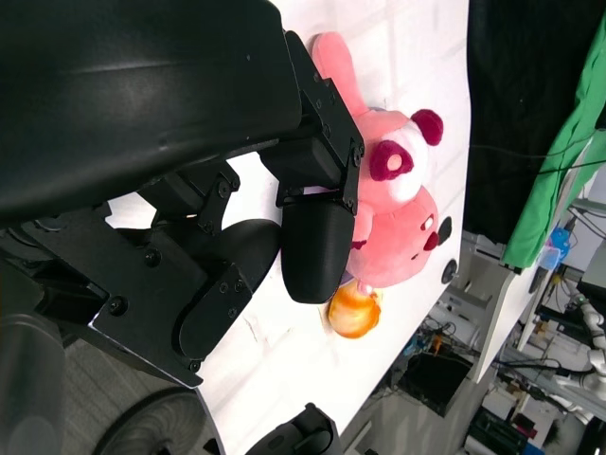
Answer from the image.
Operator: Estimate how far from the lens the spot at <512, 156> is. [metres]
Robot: about 0.862 m
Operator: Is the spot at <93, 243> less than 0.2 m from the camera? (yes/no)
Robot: yes
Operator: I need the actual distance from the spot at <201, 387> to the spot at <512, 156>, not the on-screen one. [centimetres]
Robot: about 82.9 cm
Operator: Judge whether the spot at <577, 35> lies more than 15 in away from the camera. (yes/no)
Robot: yes
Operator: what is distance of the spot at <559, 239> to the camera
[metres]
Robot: about 1.279 m
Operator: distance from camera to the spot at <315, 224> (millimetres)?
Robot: about 132 mm
